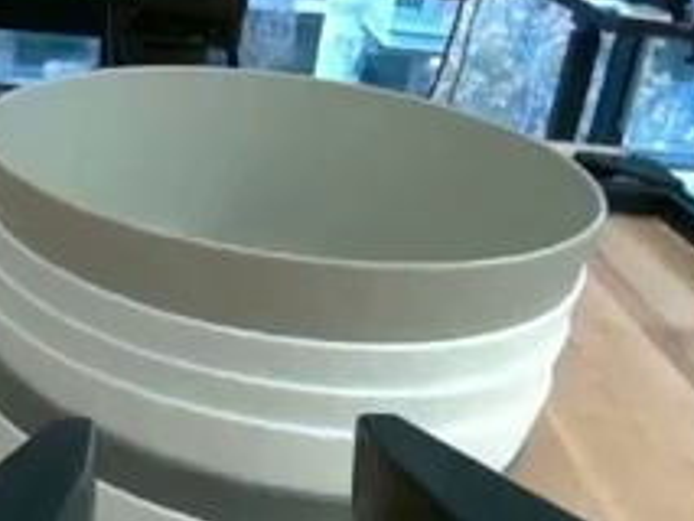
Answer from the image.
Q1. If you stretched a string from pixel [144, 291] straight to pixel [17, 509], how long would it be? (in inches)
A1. approx. 5.3in

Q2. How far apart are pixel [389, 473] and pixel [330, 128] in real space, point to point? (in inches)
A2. approx. 9.9in

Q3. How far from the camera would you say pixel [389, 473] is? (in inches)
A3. approx. 3.7in

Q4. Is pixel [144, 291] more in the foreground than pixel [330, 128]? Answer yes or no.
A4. yes

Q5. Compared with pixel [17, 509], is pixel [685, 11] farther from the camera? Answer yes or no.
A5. yes

